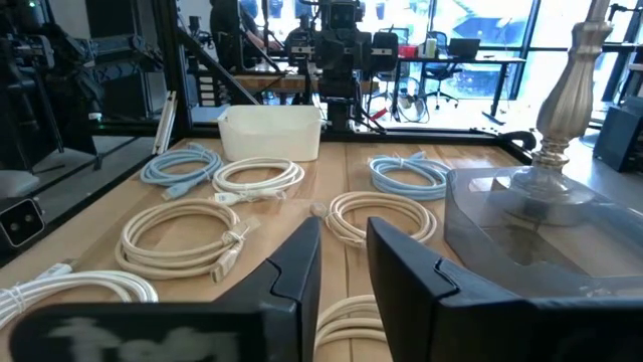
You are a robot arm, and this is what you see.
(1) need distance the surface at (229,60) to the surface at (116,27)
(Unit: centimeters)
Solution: 134.1 centimeters.
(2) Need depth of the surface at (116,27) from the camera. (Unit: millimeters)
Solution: 2598 millimeters.
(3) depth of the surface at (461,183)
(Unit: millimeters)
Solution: 402 millimeters.
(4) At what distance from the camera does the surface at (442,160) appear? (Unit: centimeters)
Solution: 65.7 centimeters.
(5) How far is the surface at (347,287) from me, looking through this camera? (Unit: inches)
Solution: 12.9 inches.
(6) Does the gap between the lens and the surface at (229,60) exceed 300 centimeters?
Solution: No.
